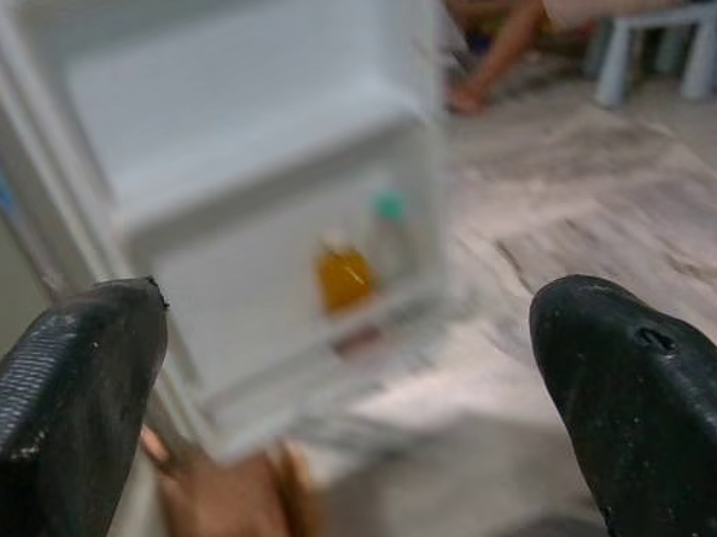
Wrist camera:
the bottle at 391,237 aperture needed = 5 cm.
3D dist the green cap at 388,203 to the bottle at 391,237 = 5 cm.
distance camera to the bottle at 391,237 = 70 cm.
